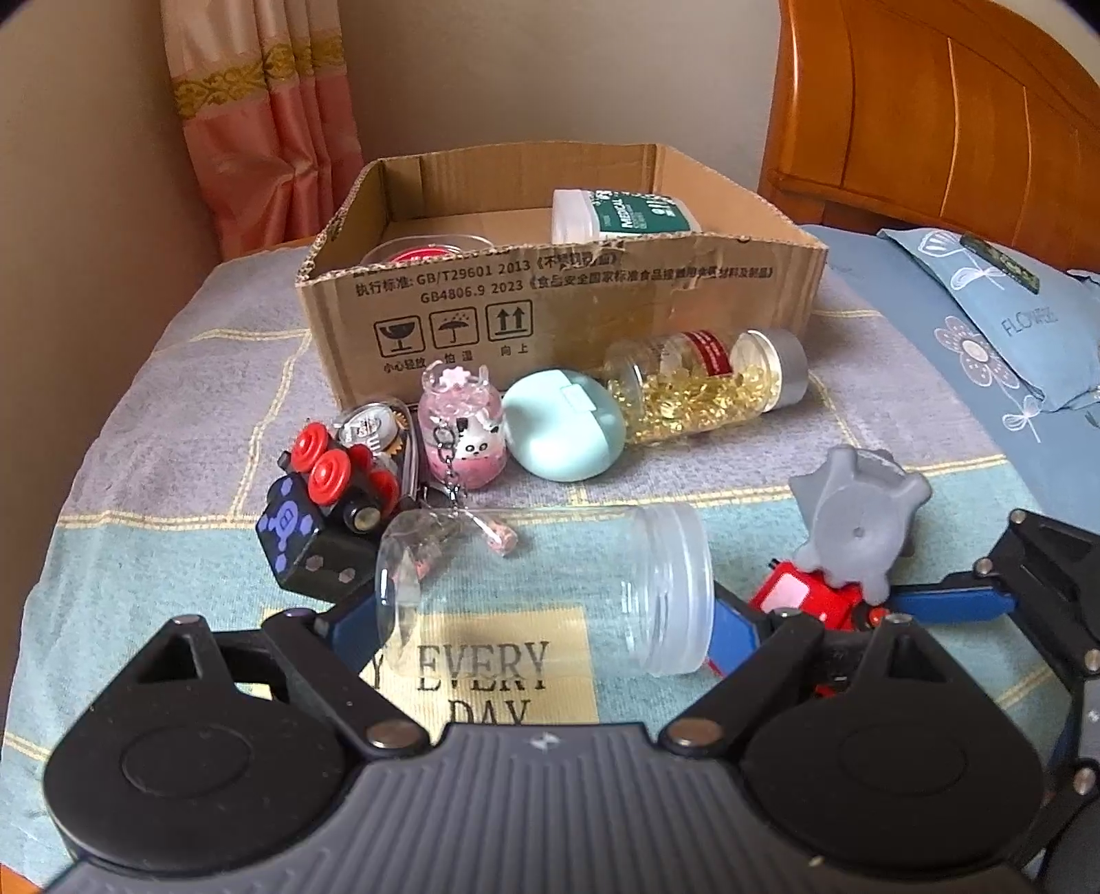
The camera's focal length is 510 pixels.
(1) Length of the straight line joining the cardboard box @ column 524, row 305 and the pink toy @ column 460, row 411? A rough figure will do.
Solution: around 0.06m
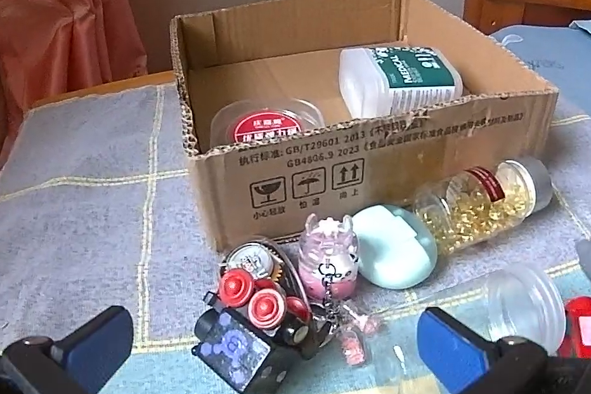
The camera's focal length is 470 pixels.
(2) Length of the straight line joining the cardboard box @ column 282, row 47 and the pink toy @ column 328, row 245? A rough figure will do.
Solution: around 0.29m
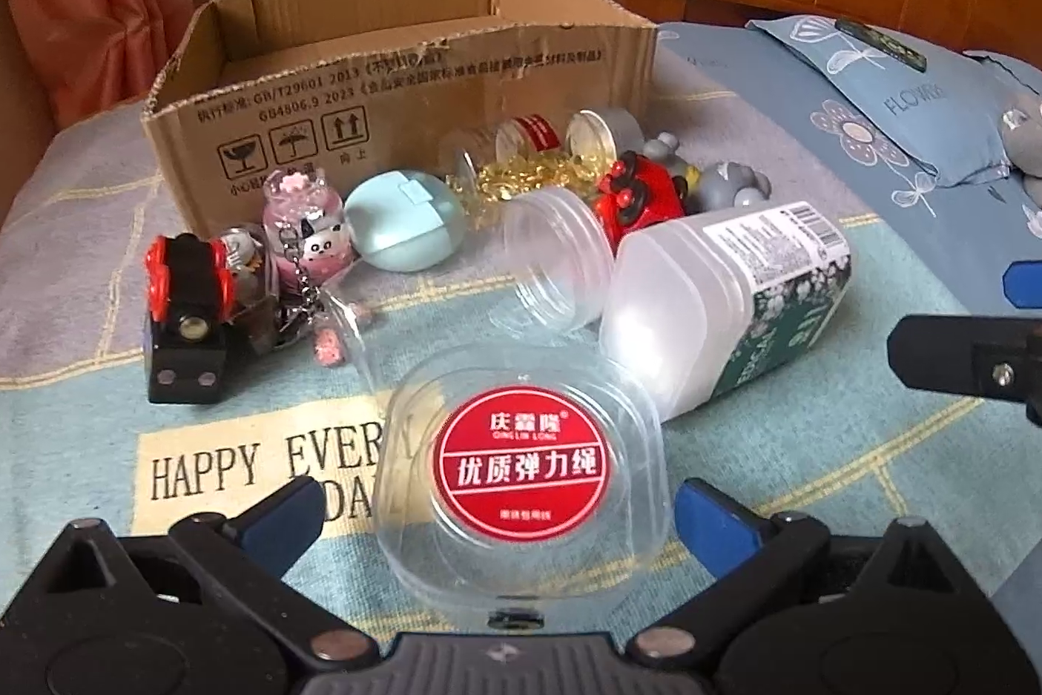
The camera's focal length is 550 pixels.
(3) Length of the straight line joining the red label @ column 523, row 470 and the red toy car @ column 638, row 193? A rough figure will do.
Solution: around 0.11m
